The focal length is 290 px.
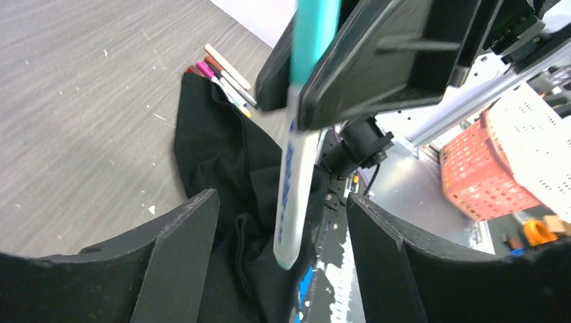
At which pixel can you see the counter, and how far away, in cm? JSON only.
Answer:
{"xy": [81, 101], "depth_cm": 39.3}

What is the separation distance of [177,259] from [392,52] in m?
0.101

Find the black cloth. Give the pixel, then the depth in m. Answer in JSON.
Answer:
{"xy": [223, 162], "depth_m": 0.440}

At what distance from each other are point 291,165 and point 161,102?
16.56 inches

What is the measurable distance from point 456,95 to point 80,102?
776 millimetres

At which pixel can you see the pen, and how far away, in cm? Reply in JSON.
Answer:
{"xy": [291, 195], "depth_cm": 11.4}

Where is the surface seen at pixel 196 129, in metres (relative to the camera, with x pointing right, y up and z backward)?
(-0.140, 0.053, -0.458)

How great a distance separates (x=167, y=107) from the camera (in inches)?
18.27

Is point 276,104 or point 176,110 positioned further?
point 176,110

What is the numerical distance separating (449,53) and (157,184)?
14.61 inches

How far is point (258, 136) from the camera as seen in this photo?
496mm

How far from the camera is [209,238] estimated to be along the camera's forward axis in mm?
132

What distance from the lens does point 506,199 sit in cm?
69.5

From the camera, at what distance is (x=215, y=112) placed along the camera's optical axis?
49.8 centimetres

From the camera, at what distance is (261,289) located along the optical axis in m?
0.320

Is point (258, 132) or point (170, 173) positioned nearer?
point (170, 173)

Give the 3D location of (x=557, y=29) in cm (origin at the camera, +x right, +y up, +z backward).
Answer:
(33.6, 16.5, -35.7)

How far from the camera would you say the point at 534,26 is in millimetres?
205

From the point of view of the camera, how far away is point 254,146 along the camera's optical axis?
48.5 cm

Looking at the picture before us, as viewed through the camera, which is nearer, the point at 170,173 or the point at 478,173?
the point at 170,173
